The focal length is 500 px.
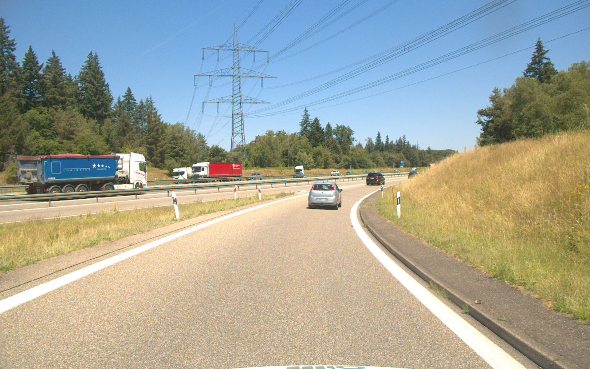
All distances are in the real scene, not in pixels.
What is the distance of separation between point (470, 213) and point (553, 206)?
4.09 metres

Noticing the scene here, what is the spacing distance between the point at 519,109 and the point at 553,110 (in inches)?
288

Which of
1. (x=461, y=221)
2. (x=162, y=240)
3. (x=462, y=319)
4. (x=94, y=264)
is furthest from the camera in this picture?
(x=461, y=221)

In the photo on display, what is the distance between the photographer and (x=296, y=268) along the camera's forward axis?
926 centimetres

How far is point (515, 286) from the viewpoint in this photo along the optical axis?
279 inches

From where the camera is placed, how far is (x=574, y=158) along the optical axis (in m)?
15.2

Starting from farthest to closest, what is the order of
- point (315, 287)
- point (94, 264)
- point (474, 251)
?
1. point (474, 251)
2. point (94, 264)
3. point (315, 287)

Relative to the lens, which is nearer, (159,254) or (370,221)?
(159,254)

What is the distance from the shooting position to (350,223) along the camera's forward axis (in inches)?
797

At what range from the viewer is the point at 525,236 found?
37.8 feet

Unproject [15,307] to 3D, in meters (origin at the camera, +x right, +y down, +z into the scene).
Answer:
(-3.41, 1.43, 5.94)

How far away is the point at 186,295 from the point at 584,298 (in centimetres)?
506

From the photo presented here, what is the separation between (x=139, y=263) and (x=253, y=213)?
565 inches

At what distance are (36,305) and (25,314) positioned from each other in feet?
1.31

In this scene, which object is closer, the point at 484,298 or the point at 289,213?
the point at 484,298

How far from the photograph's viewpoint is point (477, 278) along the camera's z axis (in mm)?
7876

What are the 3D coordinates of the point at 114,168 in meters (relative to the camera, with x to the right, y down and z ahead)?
(-16.89, -1.10, 45.15)

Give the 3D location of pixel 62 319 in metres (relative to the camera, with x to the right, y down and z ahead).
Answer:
(-2.64, 1.46, 5.51)

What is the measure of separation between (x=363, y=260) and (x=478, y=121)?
75.0 m

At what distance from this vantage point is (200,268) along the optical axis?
8898 mm

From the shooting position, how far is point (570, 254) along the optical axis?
29.8 ft

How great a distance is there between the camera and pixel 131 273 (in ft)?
27.0

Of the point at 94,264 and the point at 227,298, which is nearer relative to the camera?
the point at 227,298
